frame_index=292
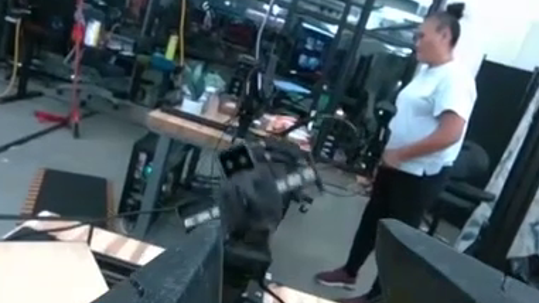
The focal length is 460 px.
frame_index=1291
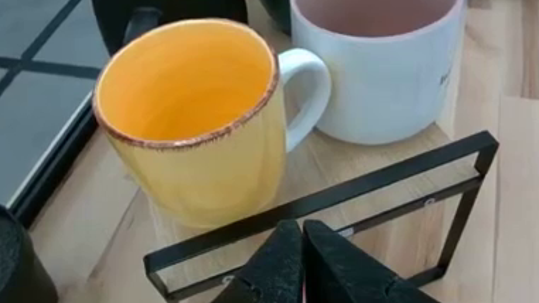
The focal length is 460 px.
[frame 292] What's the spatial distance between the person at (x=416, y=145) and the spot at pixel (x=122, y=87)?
Around 388 cm.

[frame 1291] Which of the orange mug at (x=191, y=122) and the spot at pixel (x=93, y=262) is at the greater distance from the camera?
The spot at pixel (x=93, y=262) is further.

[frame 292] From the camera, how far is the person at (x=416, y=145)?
The person at (x=416, y=145) sits about 230 cm away.

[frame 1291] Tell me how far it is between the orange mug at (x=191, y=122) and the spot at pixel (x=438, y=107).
It's about 15 cm.

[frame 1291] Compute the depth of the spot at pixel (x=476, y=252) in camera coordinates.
Looks like 41 cm.

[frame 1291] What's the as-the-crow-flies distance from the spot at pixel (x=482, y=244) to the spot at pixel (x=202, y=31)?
Roughly 32 cm in a straight line.

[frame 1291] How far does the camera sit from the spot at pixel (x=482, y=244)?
About 42 cm from the camera.

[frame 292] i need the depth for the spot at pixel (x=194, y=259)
Close to 8 cm.

